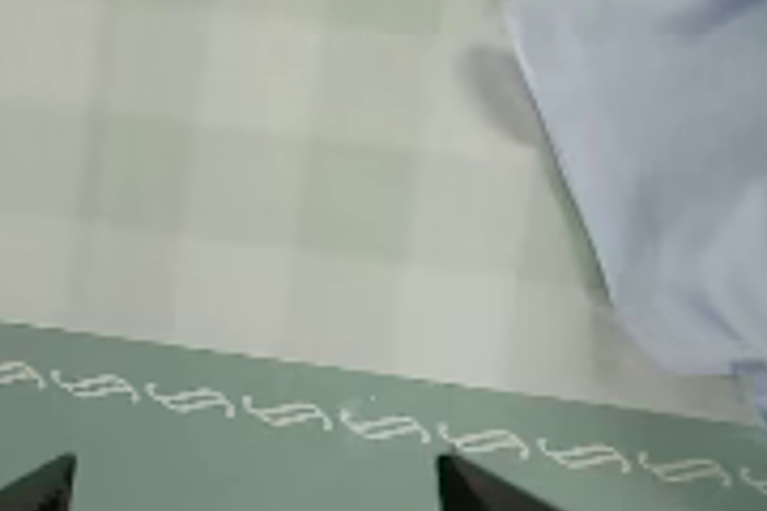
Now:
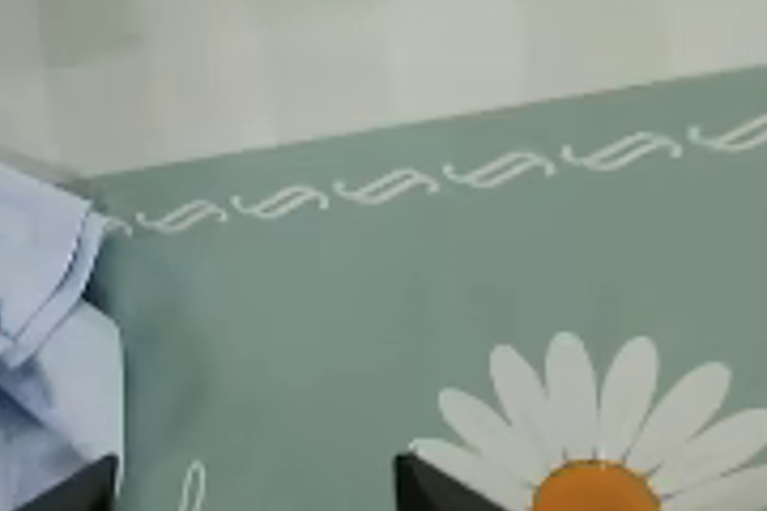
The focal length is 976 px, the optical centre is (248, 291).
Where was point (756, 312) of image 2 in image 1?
out of view
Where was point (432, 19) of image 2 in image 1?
[645, 319]
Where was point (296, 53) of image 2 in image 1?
[519, 309]
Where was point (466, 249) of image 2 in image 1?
out of view
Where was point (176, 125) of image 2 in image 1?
[388, 336]
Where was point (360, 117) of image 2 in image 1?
[558, 380]
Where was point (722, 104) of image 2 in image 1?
out of view
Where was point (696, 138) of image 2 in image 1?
out of view
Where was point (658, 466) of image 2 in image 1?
out of view
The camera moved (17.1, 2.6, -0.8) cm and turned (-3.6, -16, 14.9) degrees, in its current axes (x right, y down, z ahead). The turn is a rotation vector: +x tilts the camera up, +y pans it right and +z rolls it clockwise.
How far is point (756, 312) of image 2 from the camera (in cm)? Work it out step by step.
In image 1: out of view, so can't triangulate
Depth ≈ 29.5 cm
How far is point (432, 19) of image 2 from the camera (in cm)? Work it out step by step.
In image 1: (645, 319)
Lens distortion: small
Without the rotation = (645, 319) rotated by (3.6, 16, -14.9) degrees = (997, 96)
Parallax in x = 997 − 432 = 565 px
Pixels from centre = 997 − 248 = 749 px
Depth = (focal length × move right − pixels from centre × move ahead) / parallax = (976 × 17.1 − 749 × (-0.8)) / 565 = (16689.6 − (-599.2)) / 565 = 17288.8 / 565 = 30.6 cm
